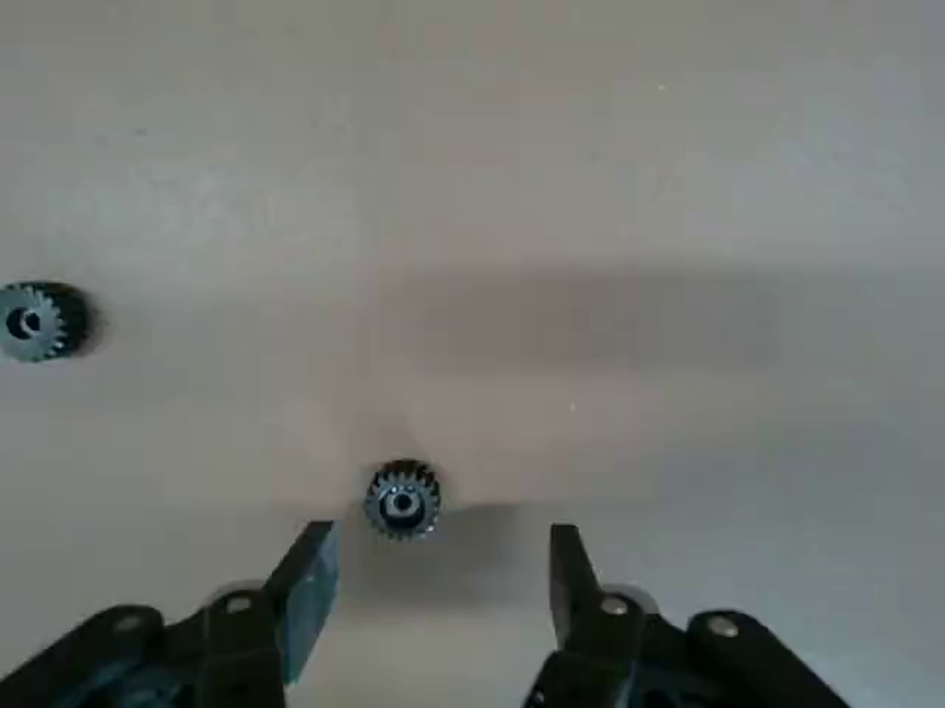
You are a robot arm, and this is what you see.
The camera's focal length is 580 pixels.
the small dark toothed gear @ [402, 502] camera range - 167 mm
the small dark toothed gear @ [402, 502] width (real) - 22 mm
